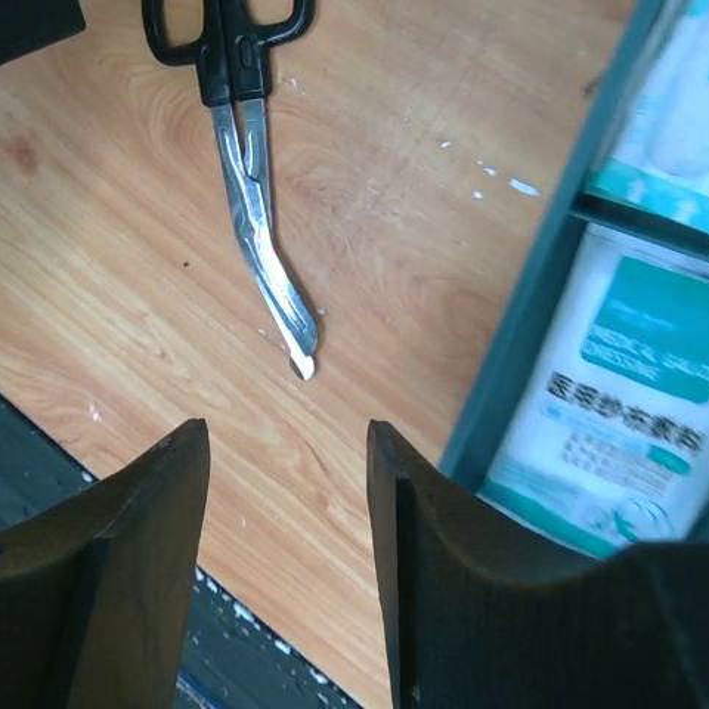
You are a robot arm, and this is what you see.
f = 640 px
Query: To get my fingers lined up with the scissors at (228, 55), which way and how far do I move sideways?
Result: 22 mm to the left.
Query: In this wrist-cam shot, is the labelled dressing packet at (675, 343) right of the fingers? (Y/N)
Result: Y.
Query: how far till the fingertips are even with the labelled dressing packet at (675, 343)
Result: About 30 mm.
